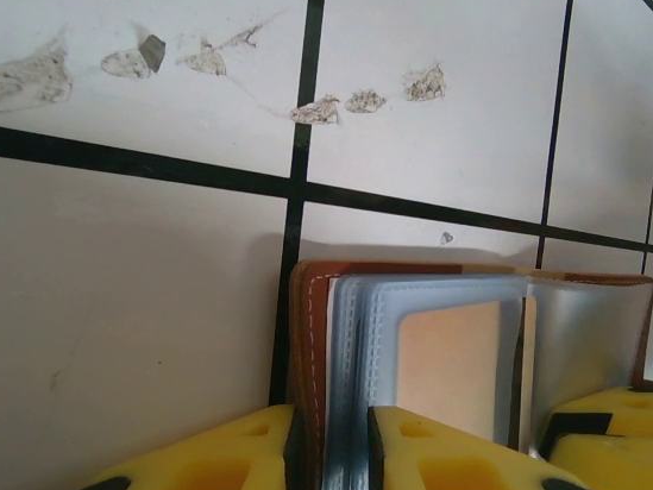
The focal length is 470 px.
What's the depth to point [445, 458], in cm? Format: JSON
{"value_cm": 6.9}
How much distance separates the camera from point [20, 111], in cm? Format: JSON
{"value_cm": 6.4}
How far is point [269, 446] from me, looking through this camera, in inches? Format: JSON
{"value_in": 2.8}
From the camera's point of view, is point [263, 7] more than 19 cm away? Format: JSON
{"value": false}
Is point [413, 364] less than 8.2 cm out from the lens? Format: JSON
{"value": false}
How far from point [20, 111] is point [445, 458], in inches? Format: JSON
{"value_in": 3.0}
